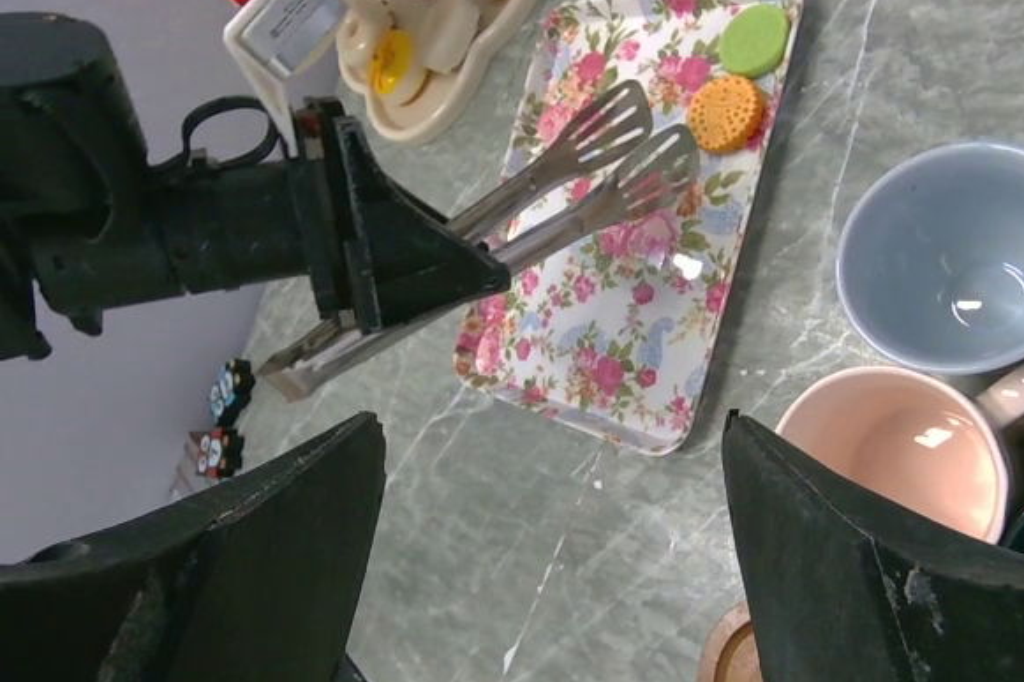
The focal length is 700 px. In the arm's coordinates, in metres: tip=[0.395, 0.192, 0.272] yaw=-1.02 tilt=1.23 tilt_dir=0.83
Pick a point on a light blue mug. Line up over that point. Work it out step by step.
Light blue mug: at (973, 249)
Spot straight below the gripper: (893, 483)
Gap right in the image ~ 0.056 m
Gap up in the image ~ 0.095 m
Image right, in the arm's axes = (cos(yaw), sin(yaw)) = (cos(-1.02), sin(-1.02)) = (0.523, -0.852)
Image up, in the arm's axes = (-sin(yaw), cos(yaw)) = (0.852, 0.523)
Move = gap right * image right + gap up * image up = 0.056 * (0.523, -0.852) + 0.095 * (0.852, 0.523) = (0.110, 0.002) m
Goal = tip + move = (0.395, 0.192) + (0.110, 0.002) = (0.505, 0.194) m
Distance to move = sqrt(0.110**2 + 0.002**2) = 0.110 m
Lined up before moving (within 0.02 m)? 0.110 >= 0.02, so no
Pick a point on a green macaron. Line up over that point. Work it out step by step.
Green macaron: at (753, 39)
Spot straight below the gripper: (893, 483)
Gap right in the image ~ -0.045 m
Gap up in the image ~ 0.265 m
Image right, in the arm's axes = (cos(yaw), sin(yaw)) = (cos(-1.02), sin(-1.02)) = (0.523, -0.852)
Image up, in the arm's axes = (-sin(yaw), cos(yaw)) = (0.852, 0.523)
Move = gap right * image right + gap up * image up = -0.045 * (0.523, -0.852) + 0.265 * (0.852, 0.523) = (0.202, 0.177) m
Goal = tip + move = (0.395, 0.192) + (0.202, 0.177) = (0.597, 0.369) m
Distance to move = sqrt(0.202**2 + 0.177**2) = 0.269 m
Lined up before moving (within 0.02 m)? 0.269 >= 0.02, so no
